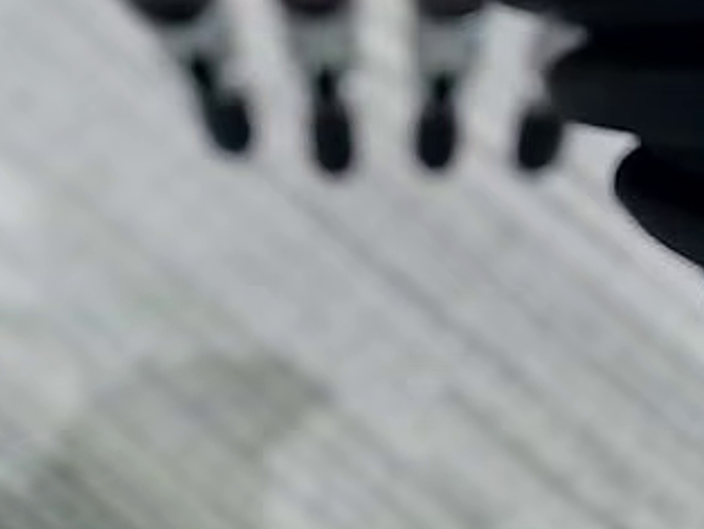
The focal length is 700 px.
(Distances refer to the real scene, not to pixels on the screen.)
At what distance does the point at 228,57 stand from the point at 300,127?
0.187 metres

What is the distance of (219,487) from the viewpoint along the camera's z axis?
25.7 cm

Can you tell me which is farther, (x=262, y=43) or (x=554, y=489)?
(x=262, y=43)

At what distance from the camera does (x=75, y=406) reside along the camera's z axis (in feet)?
0.868

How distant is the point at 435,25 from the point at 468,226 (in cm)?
18.8

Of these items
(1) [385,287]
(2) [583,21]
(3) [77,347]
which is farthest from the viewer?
(1) [385,287]

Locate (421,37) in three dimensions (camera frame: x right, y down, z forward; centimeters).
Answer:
(1.5, -4.7, 14.6)

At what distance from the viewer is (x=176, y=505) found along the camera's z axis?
253 mm

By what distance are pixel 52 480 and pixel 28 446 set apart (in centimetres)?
1.5

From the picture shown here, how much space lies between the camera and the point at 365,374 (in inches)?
11.15

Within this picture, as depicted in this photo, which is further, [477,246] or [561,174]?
[561,174]

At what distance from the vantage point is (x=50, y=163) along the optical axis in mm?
309

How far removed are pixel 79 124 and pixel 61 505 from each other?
0.159 metres

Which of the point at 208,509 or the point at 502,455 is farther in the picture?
the point at 502,455

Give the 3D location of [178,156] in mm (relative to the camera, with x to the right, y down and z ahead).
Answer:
(-74, -47, 318)

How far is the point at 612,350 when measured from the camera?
302mm

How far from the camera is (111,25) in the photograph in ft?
1.129

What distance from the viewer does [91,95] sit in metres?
0.326

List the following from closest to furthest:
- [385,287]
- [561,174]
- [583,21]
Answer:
1. [583,21]
2. [385,287]
3. [561,174]

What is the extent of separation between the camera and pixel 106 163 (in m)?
0.312

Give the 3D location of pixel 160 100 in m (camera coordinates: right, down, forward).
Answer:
(-0.084, -0.073, 0.330)

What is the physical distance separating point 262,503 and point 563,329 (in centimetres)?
14.6

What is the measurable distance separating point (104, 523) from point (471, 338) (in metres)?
0.154
